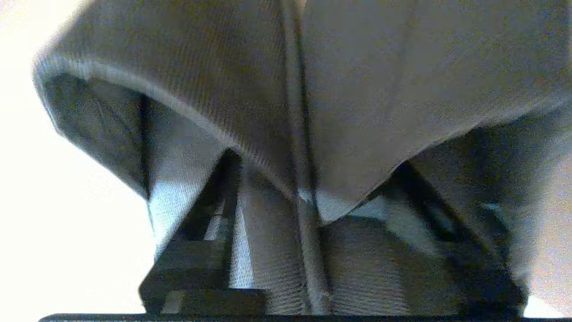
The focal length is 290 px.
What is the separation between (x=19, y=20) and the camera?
0.673 ft

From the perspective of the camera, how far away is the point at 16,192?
0.596 ft

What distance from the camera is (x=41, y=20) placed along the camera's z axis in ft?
0.655

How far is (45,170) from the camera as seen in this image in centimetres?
17.8

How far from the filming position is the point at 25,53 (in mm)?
199

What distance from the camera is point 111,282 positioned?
0.788 feet

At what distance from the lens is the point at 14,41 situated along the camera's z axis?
0.202 meters

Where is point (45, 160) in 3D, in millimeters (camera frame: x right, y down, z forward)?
(-151, 0, 179)

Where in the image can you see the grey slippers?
[286,98]

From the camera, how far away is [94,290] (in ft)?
0.803
